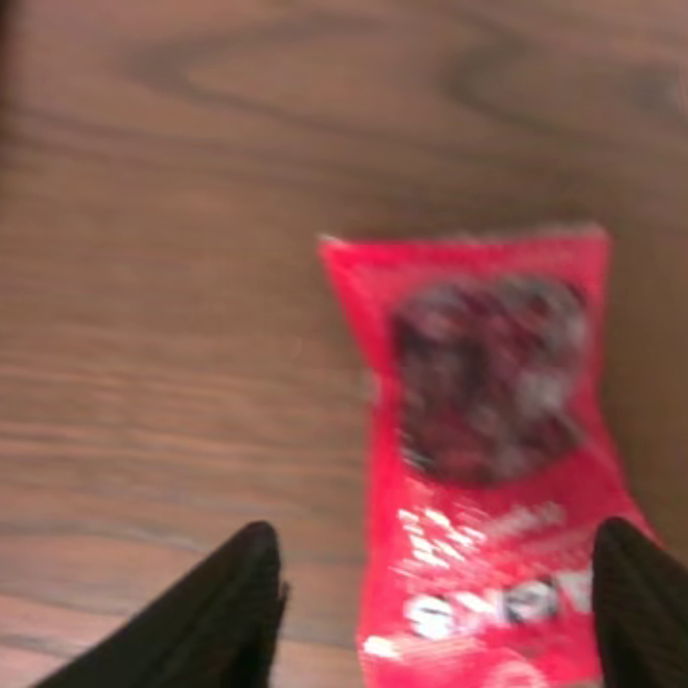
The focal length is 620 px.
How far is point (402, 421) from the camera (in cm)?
21.4
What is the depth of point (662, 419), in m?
0.260
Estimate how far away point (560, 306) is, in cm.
22.8
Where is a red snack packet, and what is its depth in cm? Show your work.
Location: (474, 312)
Edges: (371, 469), (612, 447)
Apparent size = sqrt((612 - 371)**2 + (469 - 447)**2) = 242 px
Real size ~ 8.9 cm
Distance from the camera = focal length * real size / apparent size = 620 * 8.9 / 242 = 22.8 cm
